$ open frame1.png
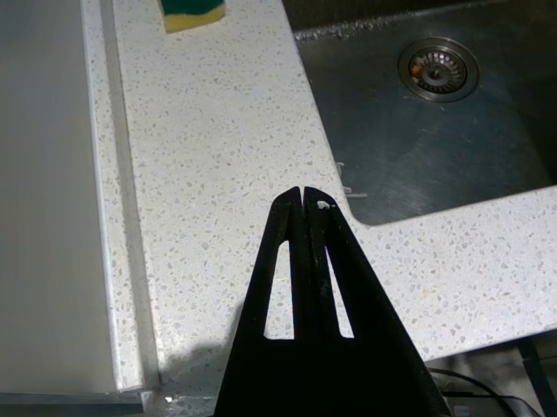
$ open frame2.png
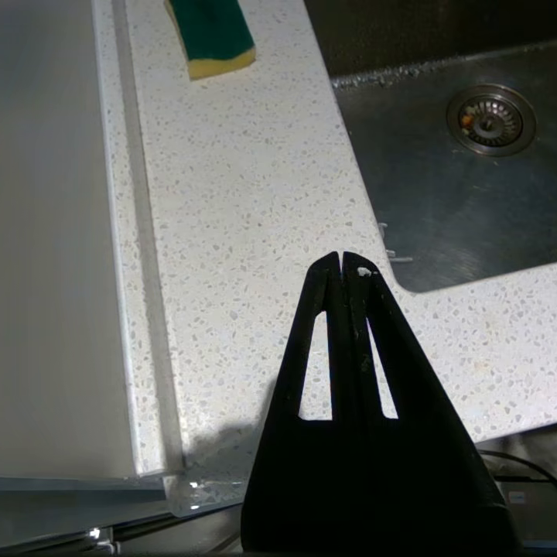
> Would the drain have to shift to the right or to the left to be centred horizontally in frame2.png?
Left.
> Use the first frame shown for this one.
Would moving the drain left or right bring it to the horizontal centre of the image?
Left.
